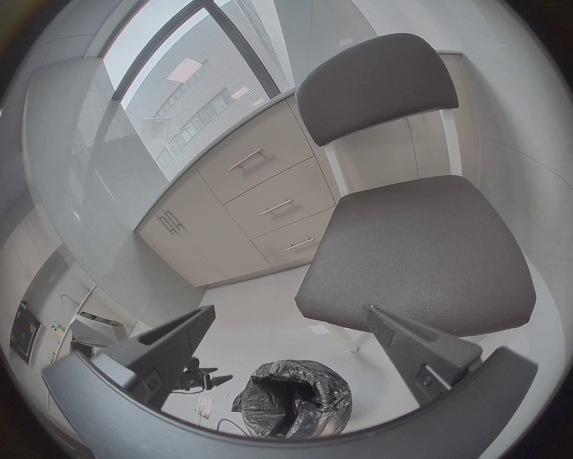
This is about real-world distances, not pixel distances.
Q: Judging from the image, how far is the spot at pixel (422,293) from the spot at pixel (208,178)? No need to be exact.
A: 74 cm.
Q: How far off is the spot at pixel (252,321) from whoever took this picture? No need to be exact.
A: 78 cm.
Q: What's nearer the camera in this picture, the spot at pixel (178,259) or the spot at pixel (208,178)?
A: The spot at pixel (208,178).
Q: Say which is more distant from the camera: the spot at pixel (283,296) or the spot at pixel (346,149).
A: The spot at pixel (283,296).
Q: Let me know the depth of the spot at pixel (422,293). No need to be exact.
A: 14 cm.
